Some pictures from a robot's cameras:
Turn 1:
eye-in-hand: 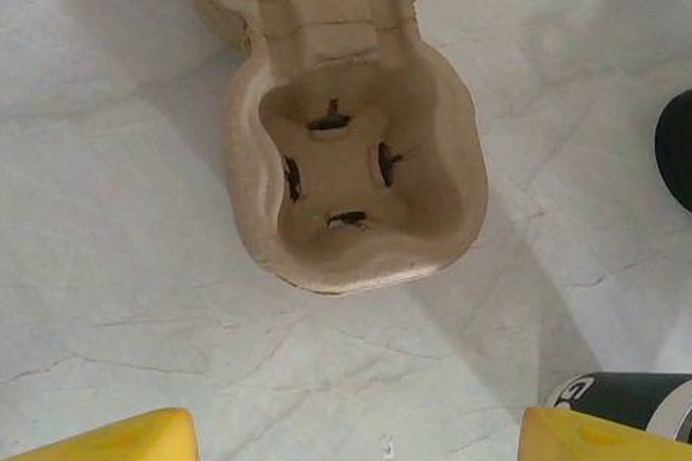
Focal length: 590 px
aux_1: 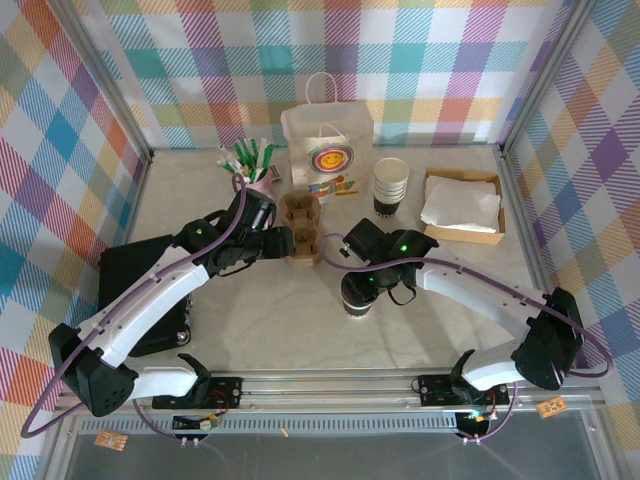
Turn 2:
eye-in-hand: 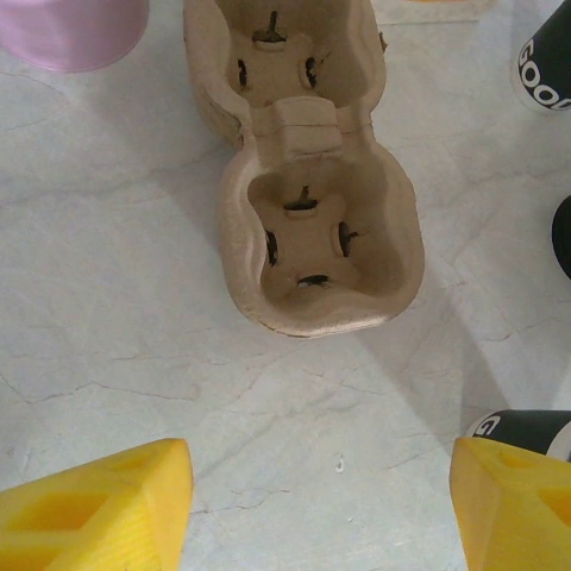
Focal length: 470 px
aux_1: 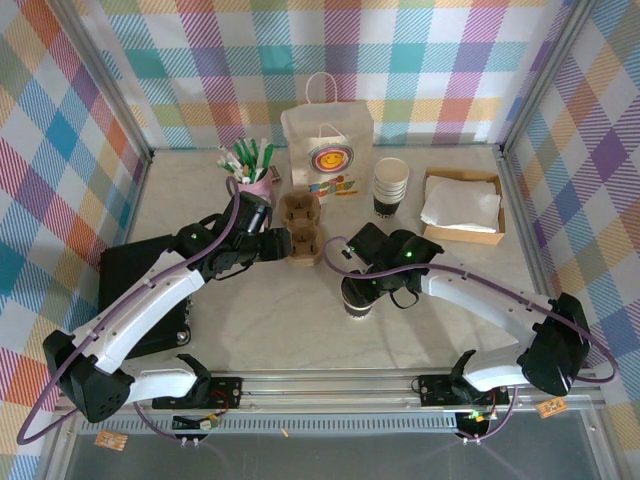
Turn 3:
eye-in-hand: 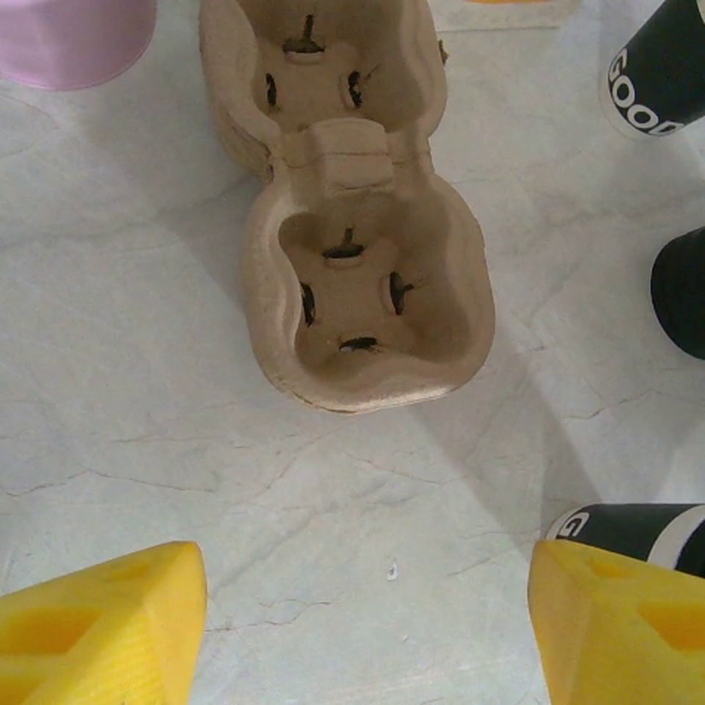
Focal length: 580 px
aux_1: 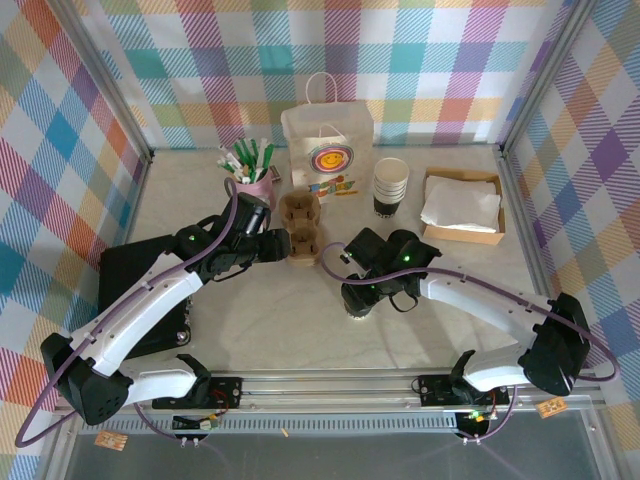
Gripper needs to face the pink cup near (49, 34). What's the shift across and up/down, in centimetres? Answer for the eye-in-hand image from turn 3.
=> 14.3 to the left, 8.9 up
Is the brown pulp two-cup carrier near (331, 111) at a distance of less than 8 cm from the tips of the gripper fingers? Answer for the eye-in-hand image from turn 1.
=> no
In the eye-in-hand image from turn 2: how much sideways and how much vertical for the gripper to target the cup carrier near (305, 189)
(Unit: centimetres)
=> 0.7 to the left, 0.4 up
